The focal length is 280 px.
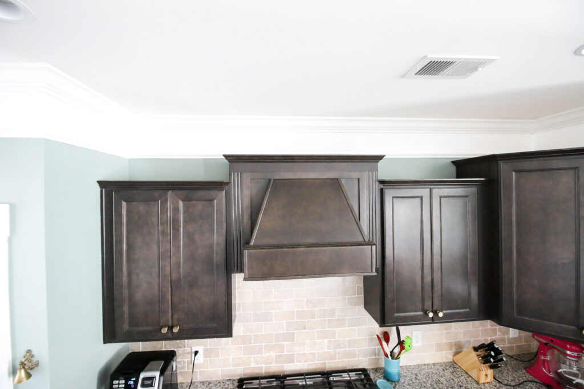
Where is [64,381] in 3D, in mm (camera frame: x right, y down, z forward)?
(-1074, 882, 1315)

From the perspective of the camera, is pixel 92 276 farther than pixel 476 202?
No

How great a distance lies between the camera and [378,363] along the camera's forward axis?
2158 millimetres

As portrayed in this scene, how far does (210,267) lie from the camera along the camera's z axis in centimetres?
169

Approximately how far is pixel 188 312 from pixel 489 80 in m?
2.07

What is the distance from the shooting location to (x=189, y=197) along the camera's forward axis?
1678 mm

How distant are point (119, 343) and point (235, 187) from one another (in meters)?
1.19

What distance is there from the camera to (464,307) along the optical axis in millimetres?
1863

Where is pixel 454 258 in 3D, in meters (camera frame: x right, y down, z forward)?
(1.09, 0.43, 1.86)

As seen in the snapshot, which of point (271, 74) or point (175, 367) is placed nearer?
point (271, 74)

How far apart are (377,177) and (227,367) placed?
1.74 meters

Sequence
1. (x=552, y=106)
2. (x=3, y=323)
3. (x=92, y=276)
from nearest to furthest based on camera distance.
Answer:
(x=3, y=323) < (x=92, y=276) < (x=552, y=106)

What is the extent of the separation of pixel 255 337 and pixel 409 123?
1.97 metres

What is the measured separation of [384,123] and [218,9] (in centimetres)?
154

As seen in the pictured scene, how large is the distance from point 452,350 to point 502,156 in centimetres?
156

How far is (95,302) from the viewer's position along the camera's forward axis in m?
1.57

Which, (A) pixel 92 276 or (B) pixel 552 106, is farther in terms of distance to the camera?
(B) pixel 552 106

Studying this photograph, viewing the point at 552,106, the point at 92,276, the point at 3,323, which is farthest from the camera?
the point at 552,106

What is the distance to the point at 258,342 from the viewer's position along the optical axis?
2078 millimetres

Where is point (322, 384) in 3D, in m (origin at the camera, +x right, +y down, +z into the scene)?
(0.21, 1.34, 1.96)

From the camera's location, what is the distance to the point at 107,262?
5.33 feet

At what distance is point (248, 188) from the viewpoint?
1.76 metres

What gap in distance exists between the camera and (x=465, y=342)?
2232 mm
